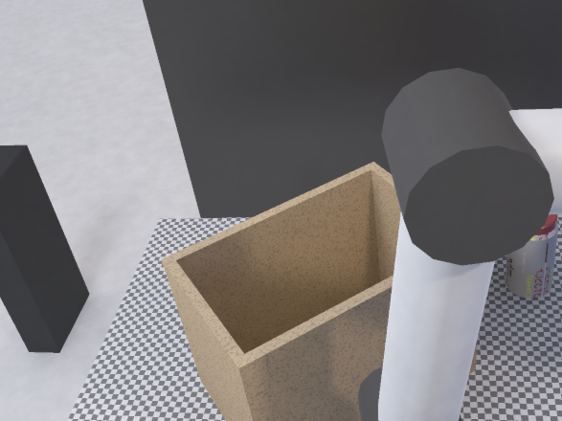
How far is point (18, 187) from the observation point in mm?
2033

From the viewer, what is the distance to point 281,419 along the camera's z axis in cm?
76.8

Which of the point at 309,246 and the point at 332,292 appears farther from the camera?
the point at 332,292

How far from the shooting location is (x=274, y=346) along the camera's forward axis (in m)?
0.710

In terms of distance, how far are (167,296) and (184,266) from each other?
0.936 feet

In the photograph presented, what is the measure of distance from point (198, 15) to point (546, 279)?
71.1cm

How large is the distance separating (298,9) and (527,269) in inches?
22.32

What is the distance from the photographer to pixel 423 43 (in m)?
1.211

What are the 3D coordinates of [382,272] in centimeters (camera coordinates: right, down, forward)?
(14.3, 8.7, 102.2)

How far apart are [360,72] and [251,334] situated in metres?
0.536

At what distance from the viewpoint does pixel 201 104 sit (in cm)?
135.7

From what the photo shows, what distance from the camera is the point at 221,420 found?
91.9 centimetres

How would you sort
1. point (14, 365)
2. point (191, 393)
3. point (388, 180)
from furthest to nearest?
point (14, 365) → point (191, 393) → point (388, 180)

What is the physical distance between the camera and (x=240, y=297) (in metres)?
0.917

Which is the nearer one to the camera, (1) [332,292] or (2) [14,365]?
(1) [332,292]

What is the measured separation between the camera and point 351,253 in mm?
981

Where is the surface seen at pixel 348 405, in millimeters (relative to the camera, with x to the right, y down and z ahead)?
(77, 220, 818)
